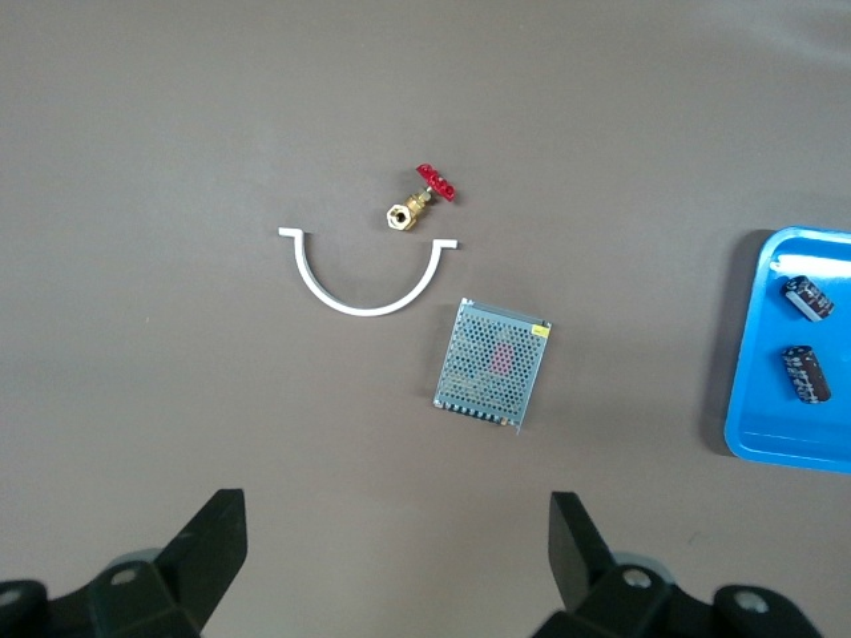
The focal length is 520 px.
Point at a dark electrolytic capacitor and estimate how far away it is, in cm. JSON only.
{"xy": [805, 372], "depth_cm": 56.6}
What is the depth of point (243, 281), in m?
0.599
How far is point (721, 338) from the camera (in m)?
0.592
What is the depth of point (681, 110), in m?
0.564
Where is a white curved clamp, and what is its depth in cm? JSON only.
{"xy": [297, 233], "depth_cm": 56.9}
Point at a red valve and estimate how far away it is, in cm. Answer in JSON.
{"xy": [439, 185], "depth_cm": 54.1}
